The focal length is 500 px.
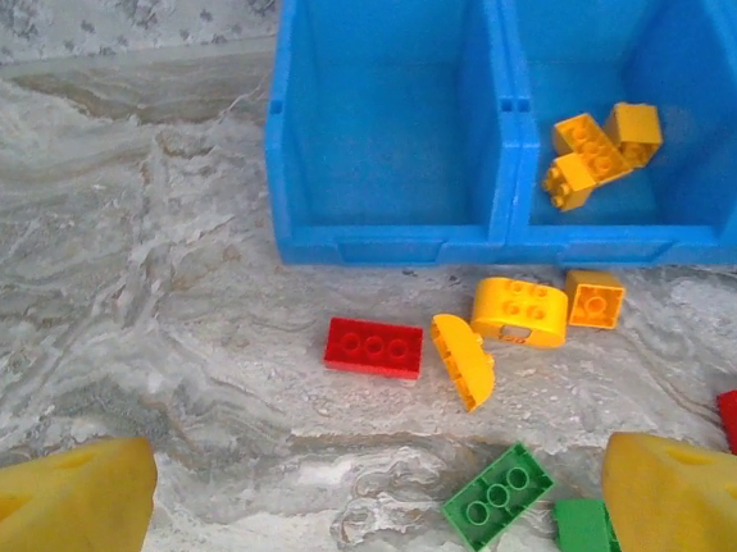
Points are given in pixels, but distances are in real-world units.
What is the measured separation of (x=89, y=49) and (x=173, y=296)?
31.2 centimetres

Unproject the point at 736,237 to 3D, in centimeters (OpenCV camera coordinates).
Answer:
(24.1, -2.5, 32.6)

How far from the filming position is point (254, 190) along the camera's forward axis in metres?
0.419

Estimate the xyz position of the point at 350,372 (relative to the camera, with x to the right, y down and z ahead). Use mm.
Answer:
(-13, 67, 352)

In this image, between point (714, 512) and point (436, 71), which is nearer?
point (714, 512)

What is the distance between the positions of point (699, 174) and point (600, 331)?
0.129m

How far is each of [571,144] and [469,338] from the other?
0.634 feet

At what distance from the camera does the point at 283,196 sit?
1.031 feet

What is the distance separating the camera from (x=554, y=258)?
34.7 cm

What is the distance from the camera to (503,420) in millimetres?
336

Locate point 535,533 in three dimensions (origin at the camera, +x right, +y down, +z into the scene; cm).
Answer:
(10.2, 15.8, 30.7)

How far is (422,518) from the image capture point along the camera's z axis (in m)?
0.312

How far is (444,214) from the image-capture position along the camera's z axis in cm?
40.1

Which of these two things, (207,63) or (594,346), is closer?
(594,346)

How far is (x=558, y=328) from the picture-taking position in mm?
328

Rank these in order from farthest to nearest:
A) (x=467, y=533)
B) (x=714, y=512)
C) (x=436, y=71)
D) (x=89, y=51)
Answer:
(x=89, y=51) → (x=436, y=71) → (x=467, y=533) → (x=714, y=512)

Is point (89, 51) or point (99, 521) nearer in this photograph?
point (99, 521)

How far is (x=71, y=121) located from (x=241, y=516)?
37.9 cm

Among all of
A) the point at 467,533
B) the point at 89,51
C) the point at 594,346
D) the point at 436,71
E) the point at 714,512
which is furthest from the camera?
the point at 89,51

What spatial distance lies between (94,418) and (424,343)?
0.234m

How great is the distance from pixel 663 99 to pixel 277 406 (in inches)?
14.91

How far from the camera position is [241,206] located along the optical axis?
1.353 feet

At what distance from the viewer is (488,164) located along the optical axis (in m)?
0.330
